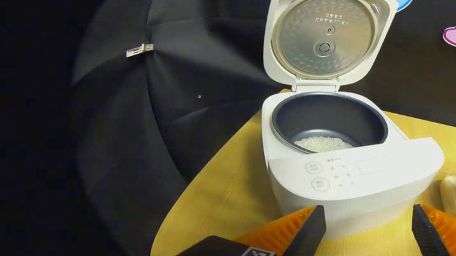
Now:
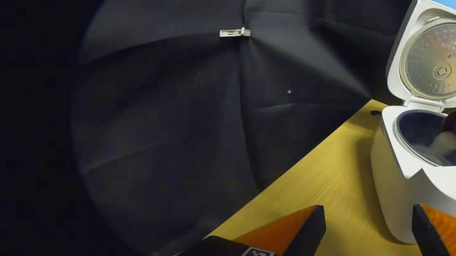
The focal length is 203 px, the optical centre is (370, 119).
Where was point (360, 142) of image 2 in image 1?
hidden
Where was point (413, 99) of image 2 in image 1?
[300, 83]
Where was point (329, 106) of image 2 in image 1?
[241, 103]
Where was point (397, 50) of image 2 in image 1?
[266, 34]
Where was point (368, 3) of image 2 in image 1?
out of view
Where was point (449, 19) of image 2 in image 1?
out of view
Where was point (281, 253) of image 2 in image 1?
on the gripper
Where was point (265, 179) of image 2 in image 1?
hidden
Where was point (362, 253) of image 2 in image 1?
hidden
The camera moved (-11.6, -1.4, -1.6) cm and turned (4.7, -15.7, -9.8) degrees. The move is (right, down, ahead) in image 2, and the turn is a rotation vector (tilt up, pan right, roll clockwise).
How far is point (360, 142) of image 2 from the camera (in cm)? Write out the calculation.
Match in image 1: hidden, so can't triangulate
Depth: about 53.2 cm
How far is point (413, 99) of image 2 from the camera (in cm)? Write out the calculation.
Match in image 1: (300, 83)
Lens distortion: too large to triangulate
Depth: about 44.5 cm
